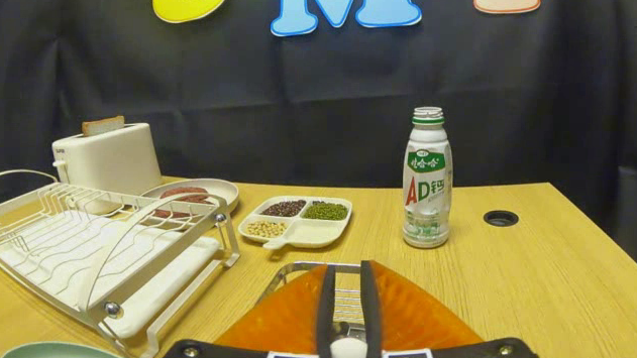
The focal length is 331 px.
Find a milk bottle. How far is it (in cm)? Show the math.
Pixel: (426, 177)
Edges: (403, 177), (452, 177)
Size in the image = 452 - 403 = 49 px
Real size: about 5.9 cm
Distance = focal length * real size / size in the image = 331 * 5.9 / 49 = 39.9 cm
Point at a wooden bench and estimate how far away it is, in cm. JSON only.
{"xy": [565, 305], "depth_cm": 23.1}
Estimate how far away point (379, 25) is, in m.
0.695
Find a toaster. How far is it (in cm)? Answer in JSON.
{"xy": [105, 157], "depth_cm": 47.5}
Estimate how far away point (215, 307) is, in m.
0.274
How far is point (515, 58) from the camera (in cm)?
65.6
